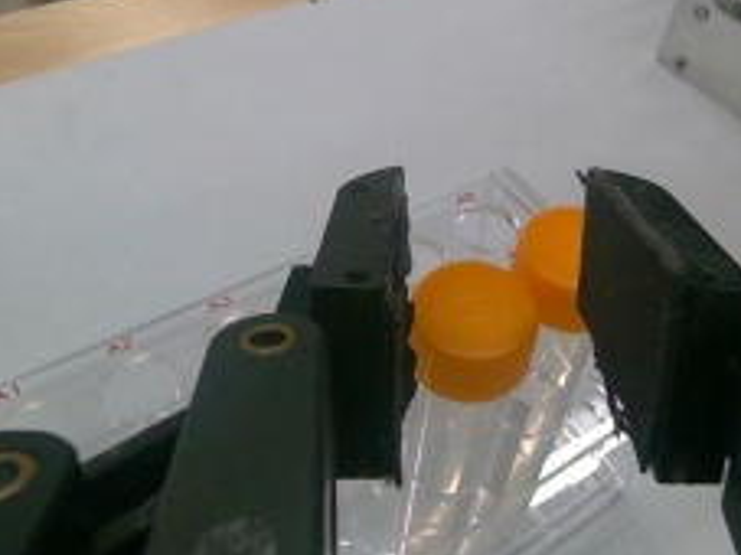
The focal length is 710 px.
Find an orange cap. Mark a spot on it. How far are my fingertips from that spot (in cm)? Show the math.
Where the fingertips would meet: at (486, 231), depth ≈ 11.2 cm
Orange cap: at (474, 328), depth ≈ 10.8 cm
Forward = object depth − fingertip depth = 10.8 − 11.2 = -0.4 cm
Right of the fingertips ≈ -0.2 cm
Down from the fingertips ≈ 1.5 cm
Total distance = √(forward² + right² + down²) = √((-0.4)² + (-0.2)² + 1.5²) = 1.6 cm
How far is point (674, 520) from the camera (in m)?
0.212
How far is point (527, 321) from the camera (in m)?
0.110
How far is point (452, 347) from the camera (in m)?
0.106
